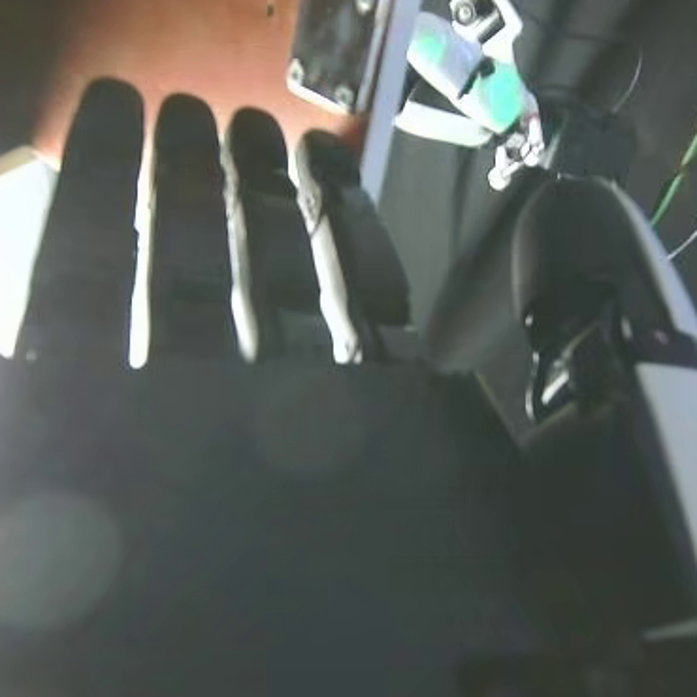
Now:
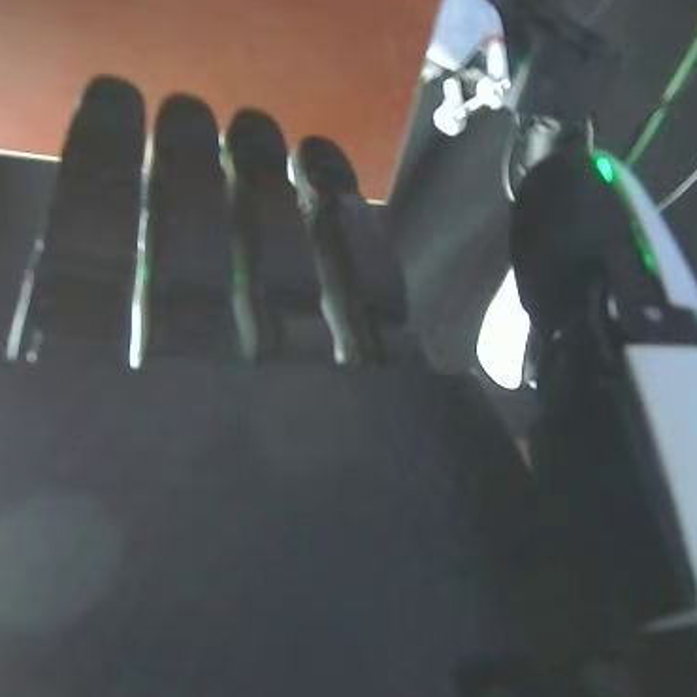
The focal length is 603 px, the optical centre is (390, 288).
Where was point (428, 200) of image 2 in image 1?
[490, 277]
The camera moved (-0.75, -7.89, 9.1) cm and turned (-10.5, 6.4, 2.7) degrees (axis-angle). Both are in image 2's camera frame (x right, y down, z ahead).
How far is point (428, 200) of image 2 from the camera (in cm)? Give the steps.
Match in image 1: (490, 277)
Lens distortion: small
With the camera's turn undone = (490, 277) rotated by (10.5, -6.4, -2.7) degrees = (420, 162)
Parallax in y = 162 - 200 = -38 px
Pixels from centre = 162 - 288 = -126 px
Depth = (focal length × move down - pixels from centre × move ahead) / parallax = (603 × (-7.89) - (-126) × 9.1) / (-38) = (-4757.67 - (-1146.6)) / (-38) = -3611.07 / (-38) = 95.0 cm
